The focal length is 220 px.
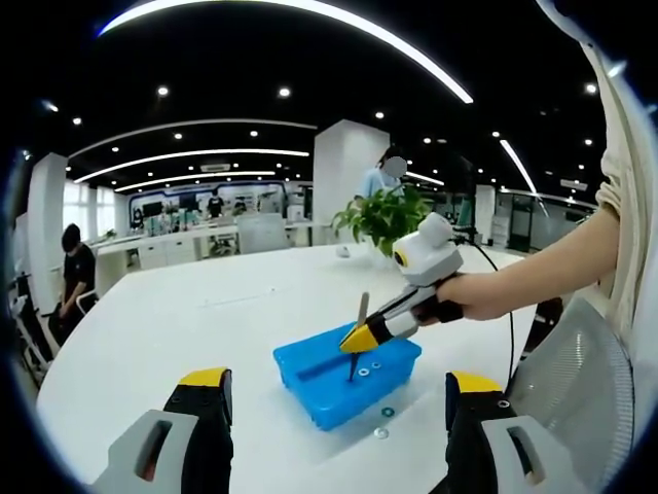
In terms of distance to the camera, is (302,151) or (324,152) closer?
(324,152)

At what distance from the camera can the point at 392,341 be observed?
0.307m

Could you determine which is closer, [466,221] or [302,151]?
[466,221]

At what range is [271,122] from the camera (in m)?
3.217

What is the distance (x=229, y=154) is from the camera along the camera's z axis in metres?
4.377

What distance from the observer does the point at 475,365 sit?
0.938 ft

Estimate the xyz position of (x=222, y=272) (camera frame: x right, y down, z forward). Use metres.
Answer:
(-0.473, 0.016, 0.774)

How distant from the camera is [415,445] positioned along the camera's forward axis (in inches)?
6.63

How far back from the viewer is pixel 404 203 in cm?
75.0

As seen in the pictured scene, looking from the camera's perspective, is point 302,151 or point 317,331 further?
point 302,151

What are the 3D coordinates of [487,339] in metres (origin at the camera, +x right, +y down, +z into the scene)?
(0.298, 0.144, 0.353)

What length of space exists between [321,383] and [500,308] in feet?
0.813

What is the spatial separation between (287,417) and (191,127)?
467.1 cm

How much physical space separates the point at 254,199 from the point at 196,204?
1.581 m

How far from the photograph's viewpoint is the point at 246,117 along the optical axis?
2905mm

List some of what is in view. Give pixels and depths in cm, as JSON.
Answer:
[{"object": "tweezers", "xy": [363, 308], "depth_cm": 26.4}, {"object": "container", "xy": [309, 382], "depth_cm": 27.0}]

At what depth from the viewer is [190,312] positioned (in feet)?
1.447

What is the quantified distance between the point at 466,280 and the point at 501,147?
15.883 feet
